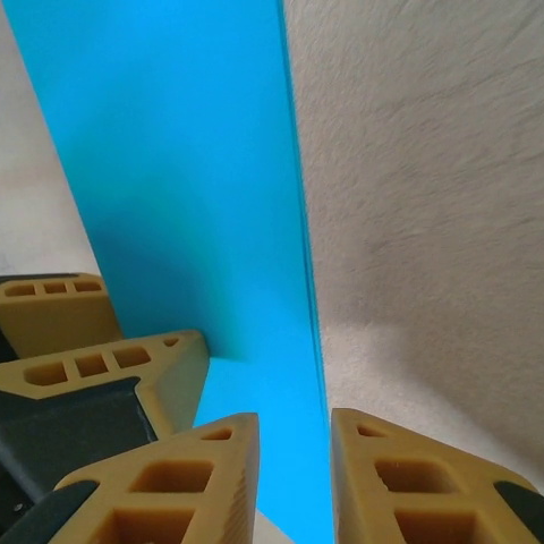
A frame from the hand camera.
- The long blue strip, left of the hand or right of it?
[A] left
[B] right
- [A]
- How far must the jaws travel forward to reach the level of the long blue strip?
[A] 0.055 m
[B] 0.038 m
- [A]
